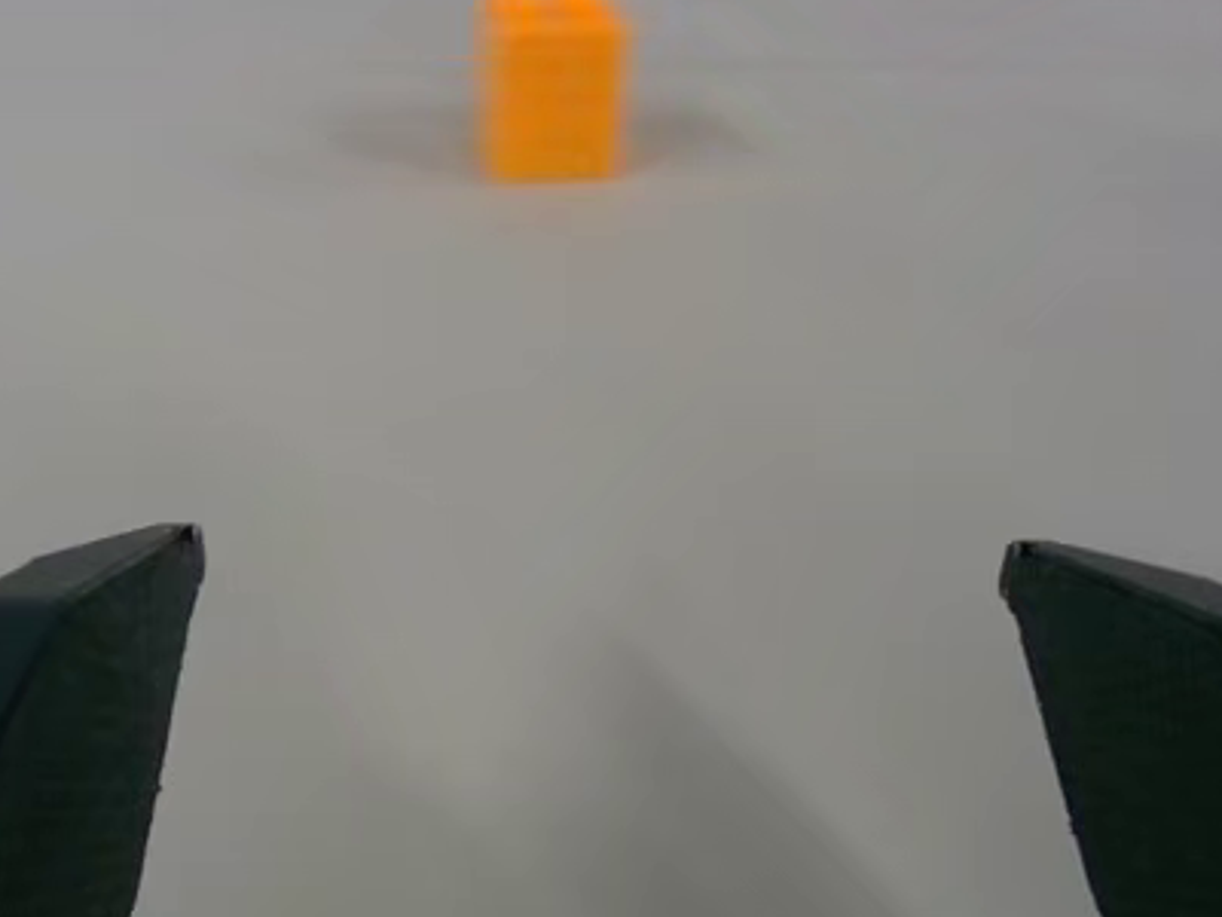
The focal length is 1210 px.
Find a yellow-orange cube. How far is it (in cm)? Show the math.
Position in the image: (557, 68)
Edges: (478, 77), (624, 77)
Span in pixels = 624 - 478 = 146 px
Physical span ≈ 3.5 cm
Distance = focal length × physical span / span in pixels = 1210 × 3.5 / 146 = 29.0 cm
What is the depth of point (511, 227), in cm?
26.4
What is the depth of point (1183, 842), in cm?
7.7
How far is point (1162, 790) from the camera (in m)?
0.080
